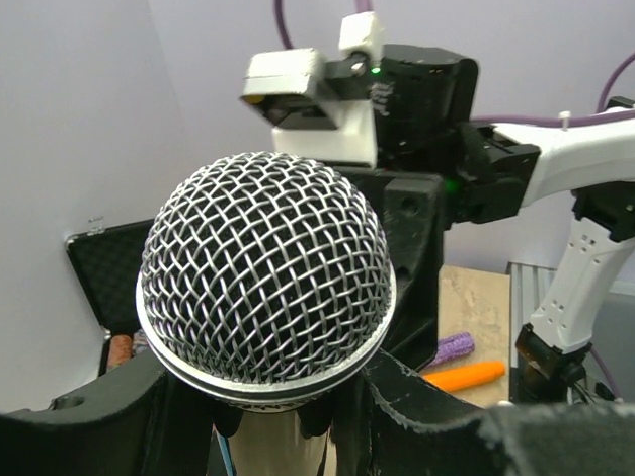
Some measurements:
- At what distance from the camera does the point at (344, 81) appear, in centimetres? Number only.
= 20.5
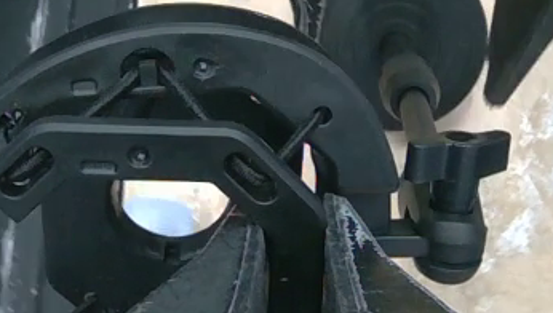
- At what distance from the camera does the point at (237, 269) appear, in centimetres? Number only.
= 10.4
